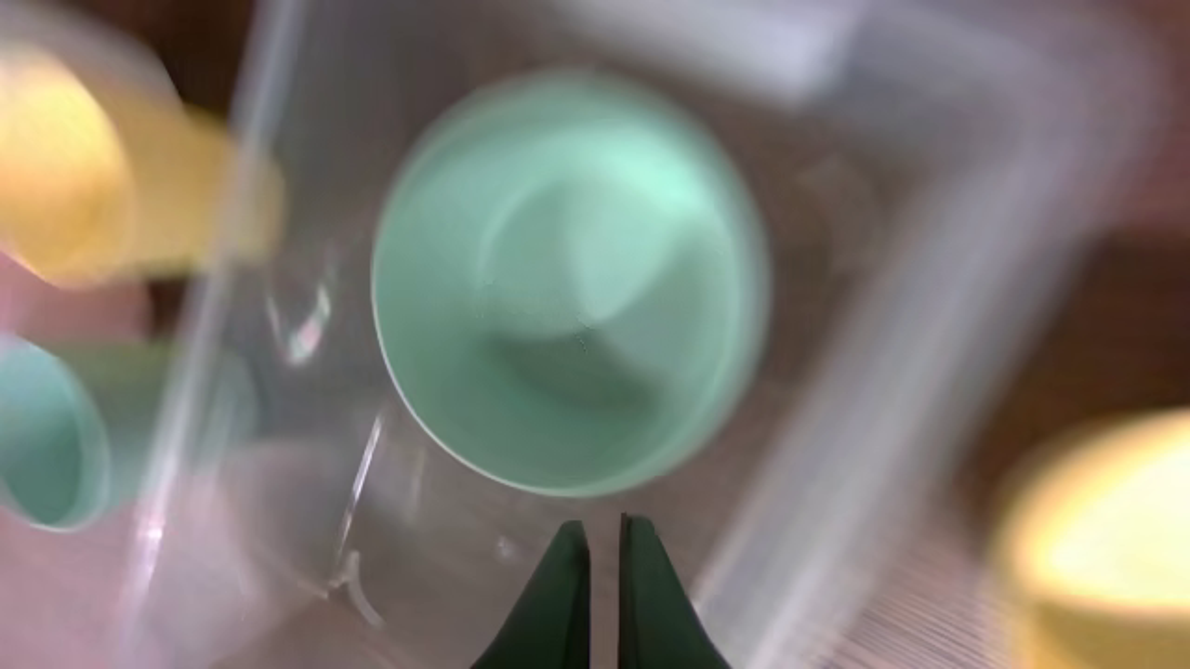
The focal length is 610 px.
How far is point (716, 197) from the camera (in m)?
0.224
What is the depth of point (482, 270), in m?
0.249
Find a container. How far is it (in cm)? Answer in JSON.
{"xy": [932, 145], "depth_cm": 19.9}
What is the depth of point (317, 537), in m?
0.306
